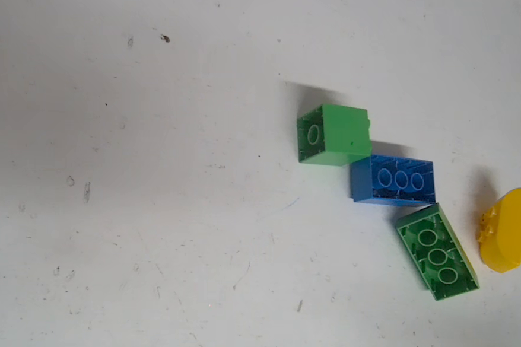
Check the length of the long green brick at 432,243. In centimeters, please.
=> 6.9 cm
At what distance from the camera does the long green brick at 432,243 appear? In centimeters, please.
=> 30.2 cm
